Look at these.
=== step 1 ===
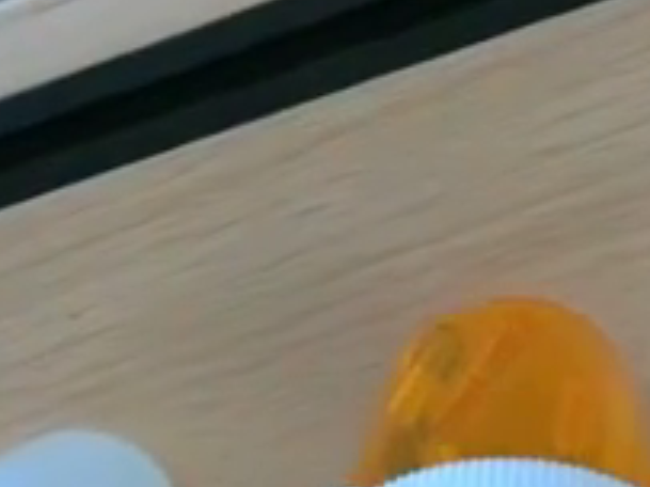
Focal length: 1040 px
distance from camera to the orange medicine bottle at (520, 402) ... 13 cm
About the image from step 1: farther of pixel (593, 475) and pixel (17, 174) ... pixel (17, 174)
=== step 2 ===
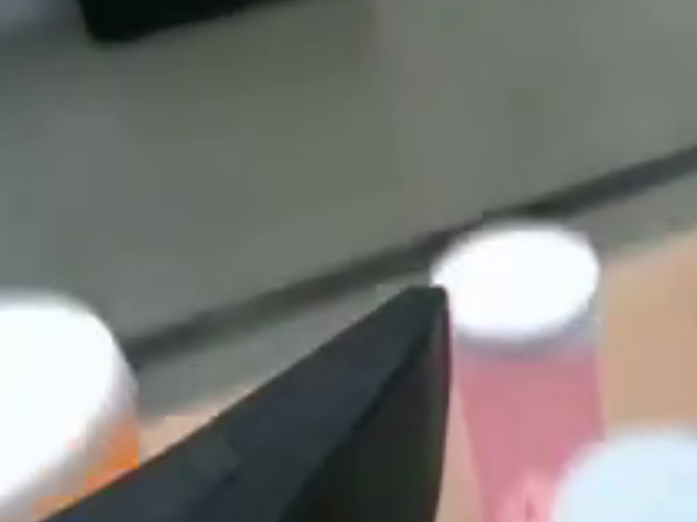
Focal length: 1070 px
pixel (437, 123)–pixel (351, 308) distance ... 50 cm
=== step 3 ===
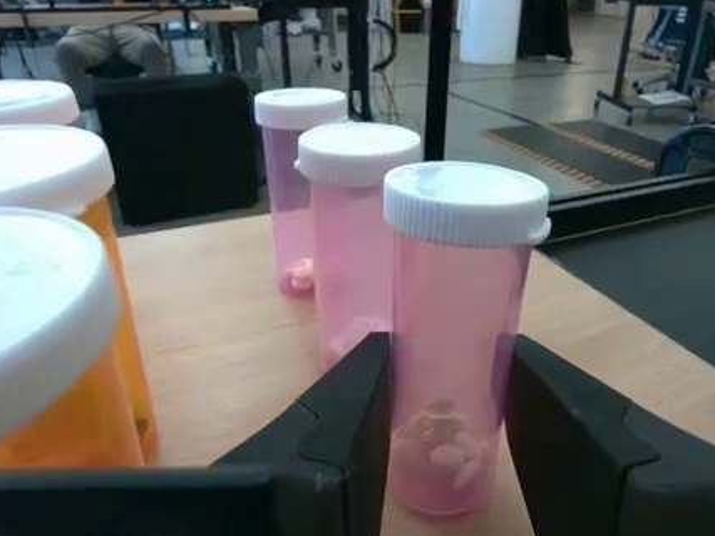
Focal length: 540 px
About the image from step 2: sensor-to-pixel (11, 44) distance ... 259 cm
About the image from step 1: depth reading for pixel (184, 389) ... 16 cm
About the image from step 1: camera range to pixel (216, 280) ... 16 cm
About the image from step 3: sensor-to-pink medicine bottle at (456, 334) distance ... 9 cm
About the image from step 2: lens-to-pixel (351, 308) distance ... 165 cm
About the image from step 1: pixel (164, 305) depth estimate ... 16 cm
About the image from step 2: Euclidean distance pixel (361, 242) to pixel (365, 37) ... 71 cm
